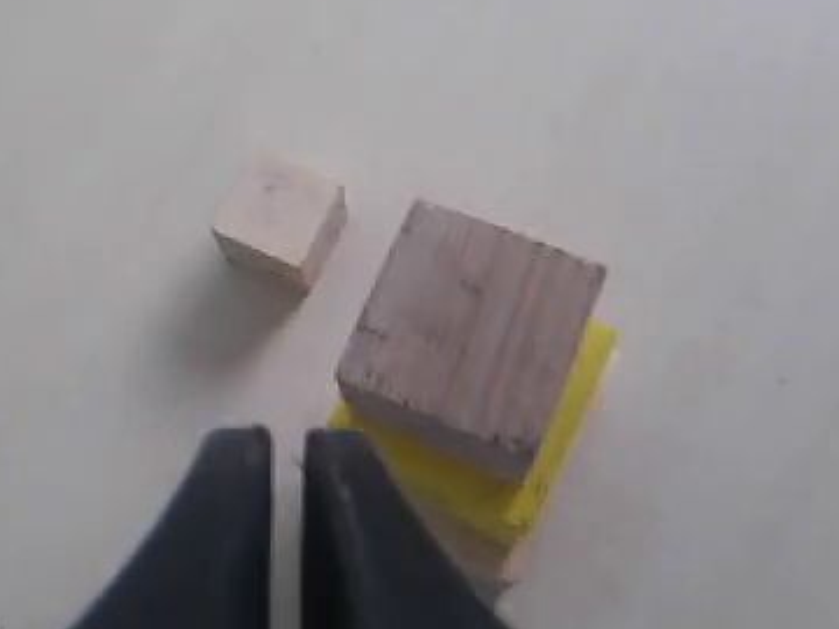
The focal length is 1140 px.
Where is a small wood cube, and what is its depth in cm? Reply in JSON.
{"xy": [276, 227], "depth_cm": 44.5}
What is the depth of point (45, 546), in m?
0.452
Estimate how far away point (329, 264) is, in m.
0.476
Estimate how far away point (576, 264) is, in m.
0.268
